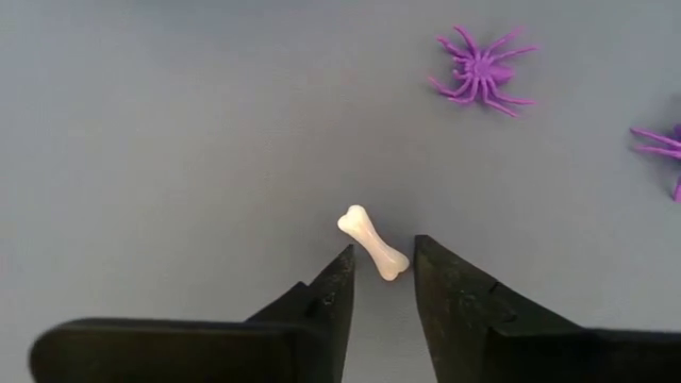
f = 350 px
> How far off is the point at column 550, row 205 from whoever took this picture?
10.6cm
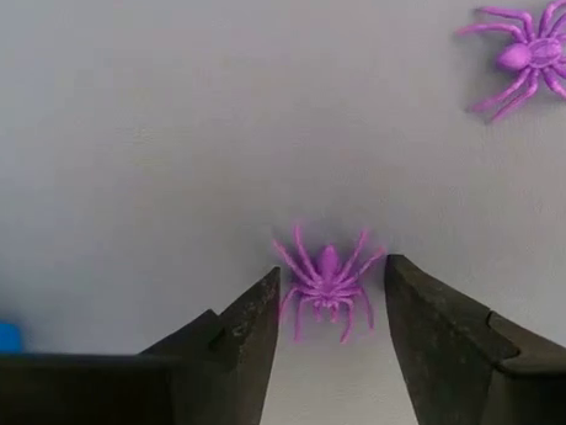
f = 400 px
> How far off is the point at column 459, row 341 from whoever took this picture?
6.8cm
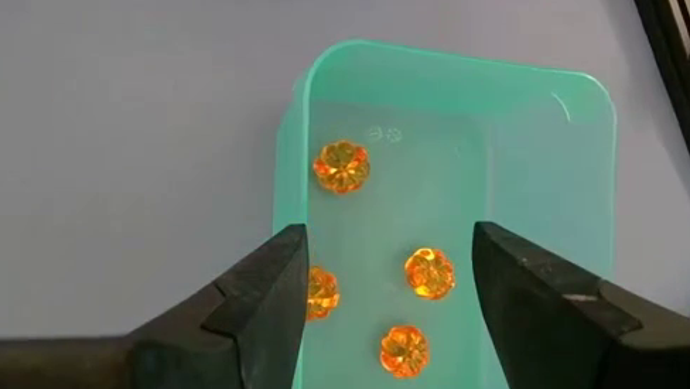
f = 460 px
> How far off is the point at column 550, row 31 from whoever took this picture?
24.4cm
